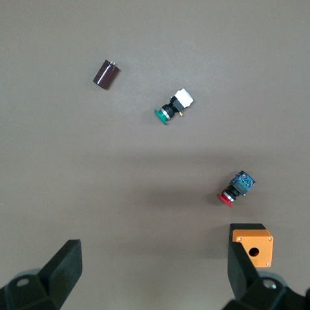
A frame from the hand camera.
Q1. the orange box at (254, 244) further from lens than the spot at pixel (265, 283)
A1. yes

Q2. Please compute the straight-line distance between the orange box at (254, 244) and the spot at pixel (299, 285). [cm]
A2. 20.7 cm

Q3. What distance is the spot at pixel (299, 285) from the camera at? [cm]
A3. 57.4 cm

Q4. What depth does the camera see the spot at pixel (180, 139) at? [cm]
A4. 53.9 cm

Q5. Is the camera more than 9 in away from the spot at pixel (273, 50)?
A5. yes

